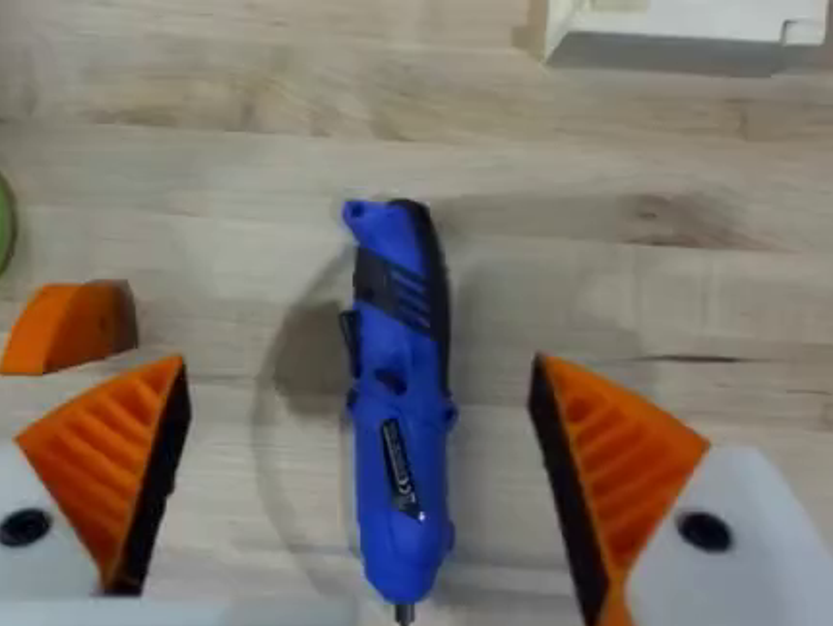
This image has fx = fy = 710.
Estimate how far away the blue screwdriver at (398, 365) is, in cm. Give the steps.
Real size ≈ 21.4 cm
Edges: (388, 202), (414, 620)
Size in the image = √((414 − 388)² + (620 − 202)²) = 419 px
Depth = focal length × real size / size in the image = 710 × 21.4 / 419 = 36.3 cm
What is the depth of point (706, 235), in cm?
36.9
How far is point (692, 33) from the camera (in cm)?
31.3
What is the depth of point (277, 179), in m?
0.38
